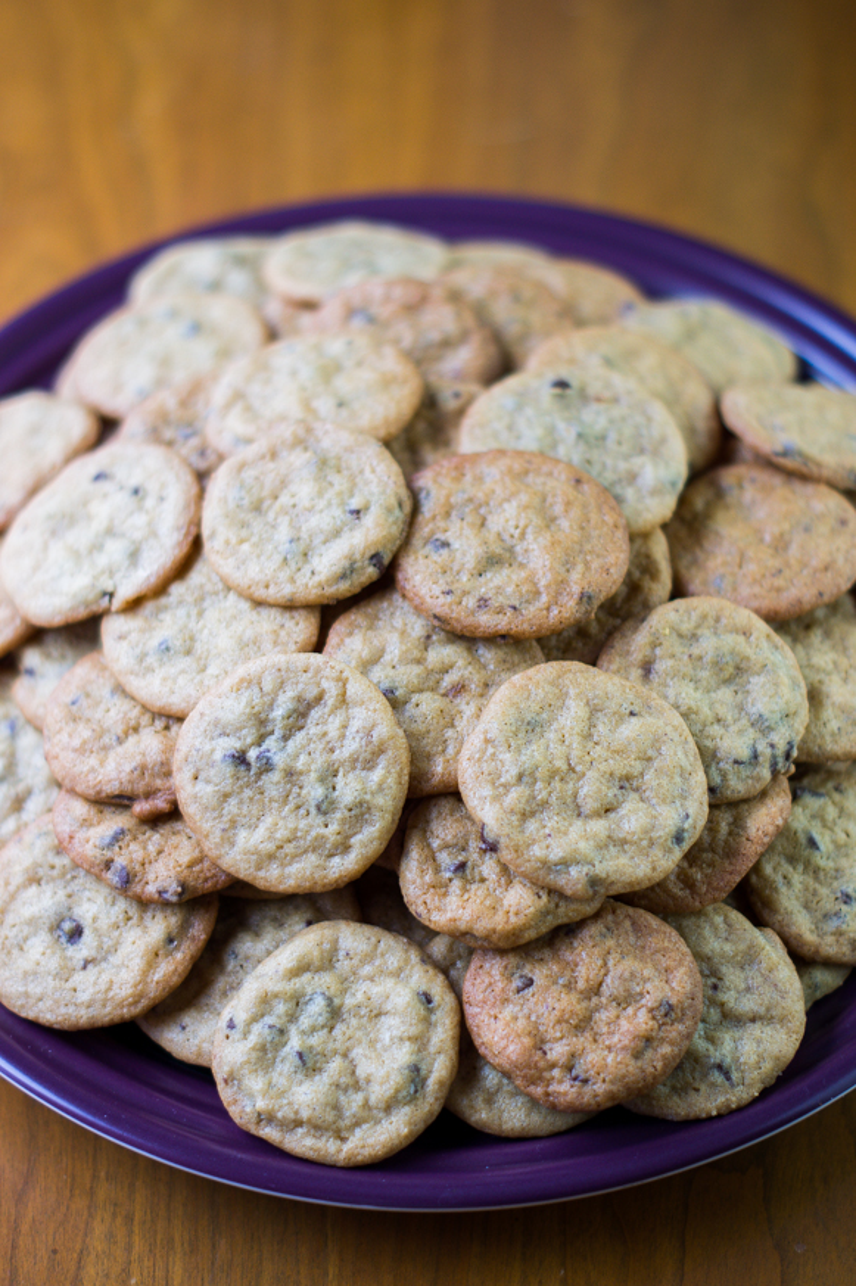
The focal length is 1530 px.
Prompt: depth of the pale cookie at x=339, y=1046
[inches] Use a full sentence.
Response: The z-distance from the camera to the pale cookie at x=339, y=1046 is 14.8 in.

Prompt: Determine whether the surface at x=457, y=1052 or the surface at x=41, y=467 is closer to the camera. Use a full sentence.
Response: Of the surface at x=457, y=1052 and the surface at x=41, y=467, the one in front from the camera's view is the surface at x=457, y=1052.

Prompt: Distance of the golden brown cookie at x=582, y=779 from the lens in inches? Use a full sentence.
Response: The image puts the golden brown cookie at x=582, y=779 at a depth of 14.8 in.

